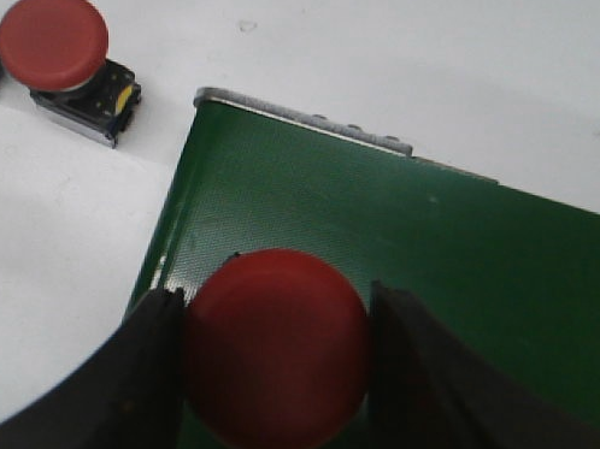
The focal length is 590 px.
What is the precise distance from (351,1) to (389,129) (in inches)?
2.77

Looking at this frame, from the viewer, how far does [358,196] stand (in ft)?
0.68

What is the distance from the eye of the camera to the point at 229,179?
0.670 feet

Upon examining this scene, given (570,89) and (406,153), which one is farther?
(570,89)

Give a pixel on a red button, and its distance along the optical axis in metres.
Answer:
(275, 353), 0.116 metres

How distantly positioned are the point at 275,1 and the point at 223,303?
0.716 feet

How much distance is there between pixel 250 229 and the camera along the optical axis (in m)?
0.20

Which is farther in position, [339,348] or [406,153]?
[406,153]

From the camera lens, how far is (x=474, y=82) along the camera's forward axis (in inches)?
11.69

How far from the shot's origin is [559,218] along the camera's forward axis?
0.703 feet

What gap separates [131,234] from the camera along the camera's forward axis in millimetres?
265

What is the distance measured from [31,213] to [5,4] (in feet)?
0.34

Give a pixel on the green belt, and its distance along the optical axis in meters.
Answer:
(465, 281), 0.207 meters

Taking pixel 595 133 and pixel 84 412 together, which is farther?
pixel 595 133

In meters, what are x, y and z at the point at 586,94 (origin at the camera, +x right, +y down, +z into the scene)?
(0.143, -0.065, 0.302)

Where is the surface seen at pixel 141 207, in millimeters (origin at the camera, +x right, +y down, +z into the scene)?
(-72, -8, 267)

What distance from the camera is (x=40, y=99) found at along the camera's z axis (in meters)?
0.24

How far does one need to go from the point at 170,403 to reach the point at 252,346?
1.8 cm

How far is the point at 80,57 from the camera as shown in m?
0.20
